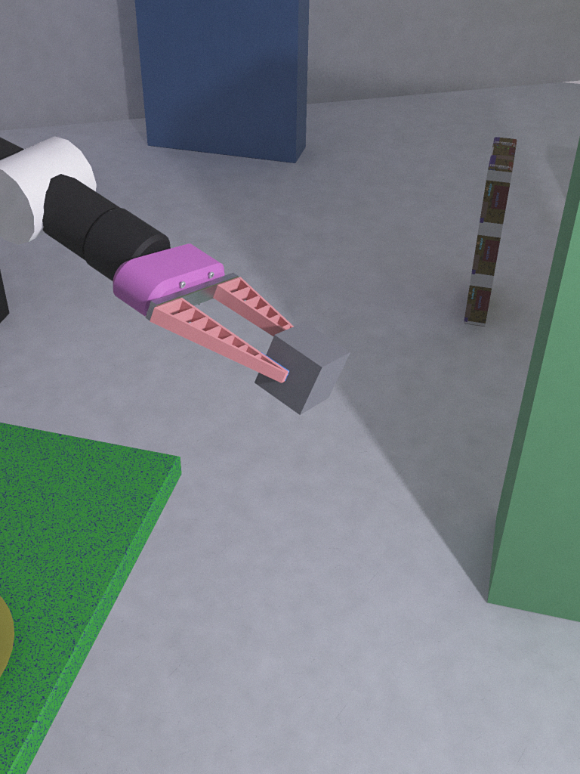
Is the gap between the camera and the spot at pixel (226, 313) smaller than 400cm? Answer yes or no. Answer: yes
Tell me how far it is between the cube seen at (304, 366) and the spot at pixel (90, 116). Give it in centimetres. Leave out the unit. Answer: 383
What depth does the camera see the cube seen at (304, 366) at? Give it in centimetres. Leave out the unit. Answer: 57
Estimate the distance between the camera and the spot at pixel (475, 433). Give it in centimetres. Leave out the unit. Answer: 240
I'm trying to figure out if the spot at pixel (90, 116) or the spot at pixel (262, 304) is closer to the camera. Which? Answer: spot at pixel (262, 304)
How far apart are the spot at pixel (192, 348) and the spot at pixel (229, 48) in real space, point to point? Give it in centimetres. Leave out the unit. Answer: 150
